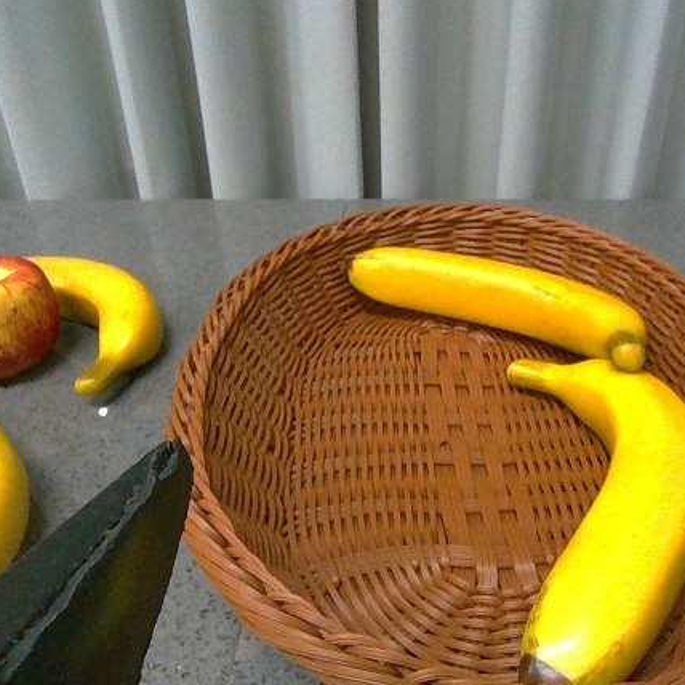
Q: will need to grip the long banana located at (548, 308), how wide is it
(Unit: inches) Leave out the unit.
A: 1.5
